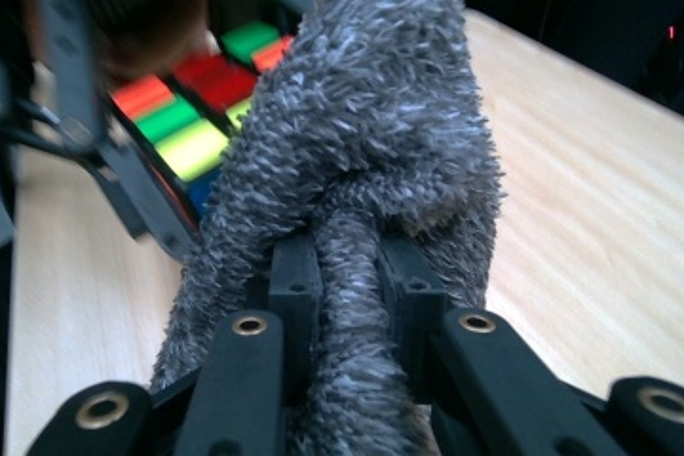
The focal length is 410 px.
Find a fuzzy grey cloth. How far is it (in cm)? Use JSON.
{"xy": [369, 143], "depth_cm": 8.7}
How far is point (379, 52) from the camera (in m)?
0.09
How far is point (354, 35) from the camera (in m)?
0.09
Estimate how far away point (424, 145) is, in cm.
8.8
